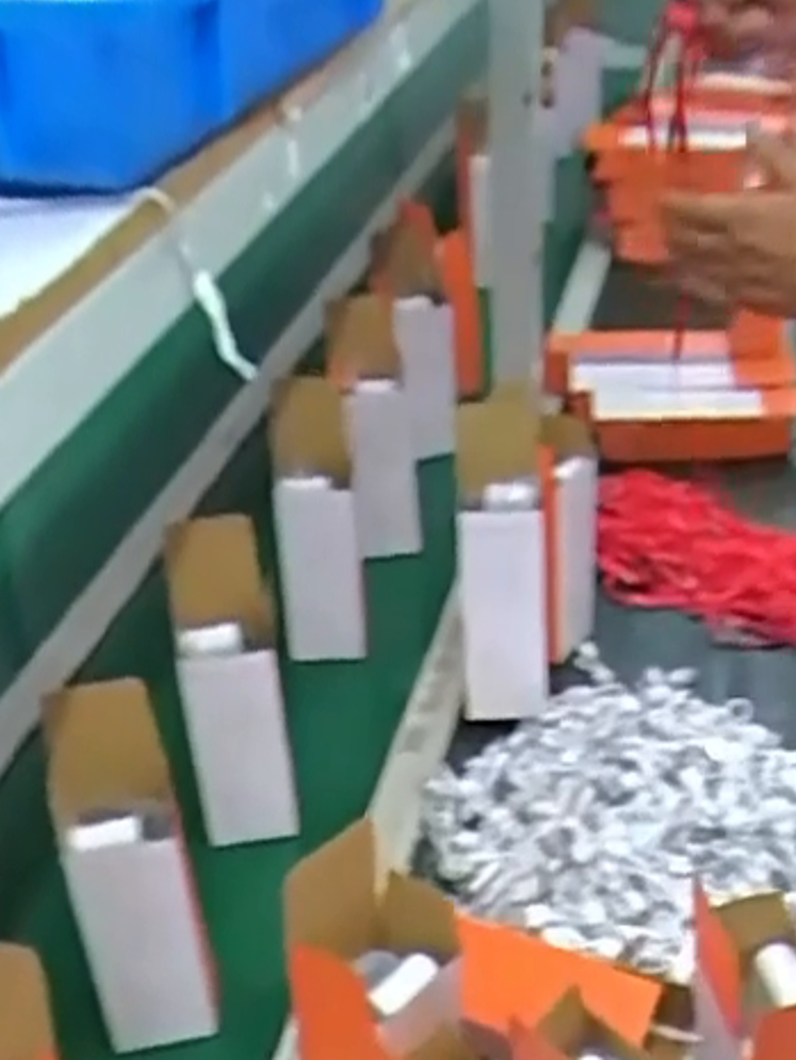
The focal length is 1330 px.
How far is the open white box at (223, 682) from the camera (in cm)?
97.4
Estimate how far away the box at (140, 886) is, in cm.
82.0
